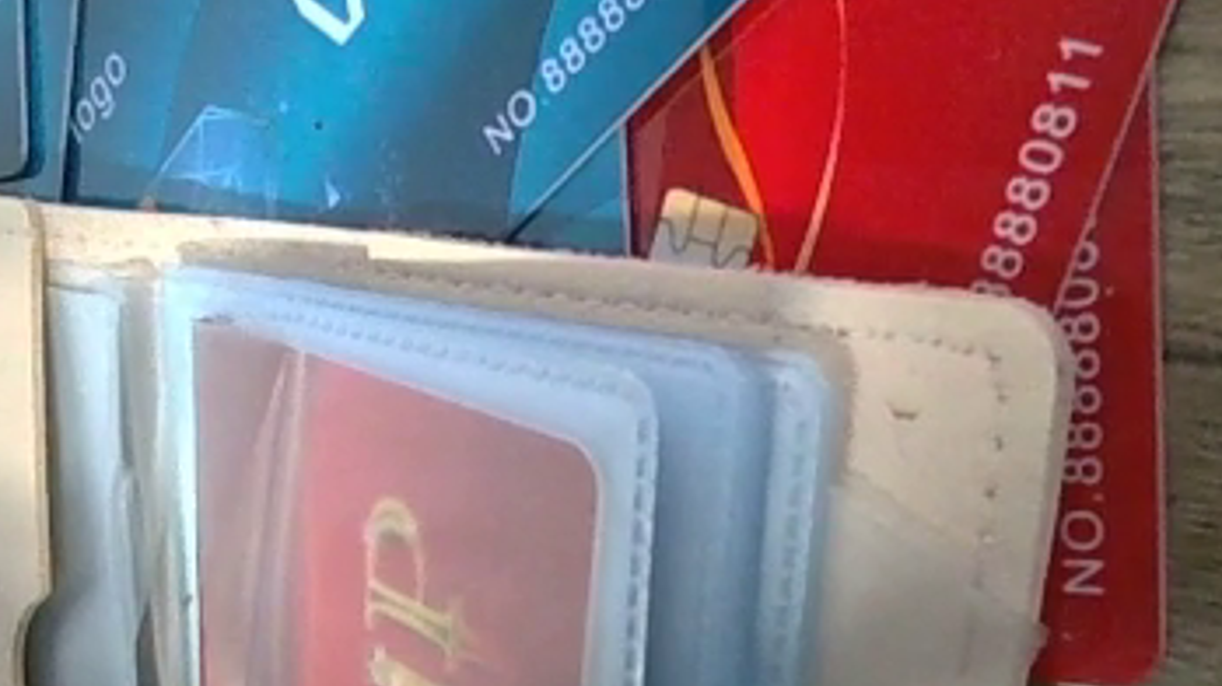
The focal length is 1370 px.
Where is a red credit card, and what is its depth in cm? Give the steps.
Pixel: (1104, 575)
Opposite edges: (1099, 685), (1126, 136)
Apparent span = √((1126 − 1099)² + (685 − 136)²) = 550 px
Real span ≈ 3.4 cm
Distance from the camera = focal length × real span / apparent span = 1370 × 3.4 / 550 = 8.5 cm
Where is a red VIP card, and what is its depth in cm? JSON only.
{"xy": [919, 96], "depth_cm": 8.9}
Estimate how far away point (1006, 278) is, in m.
0.087
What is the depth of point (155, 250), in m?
0.129
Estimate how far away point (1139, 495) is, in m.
0.085
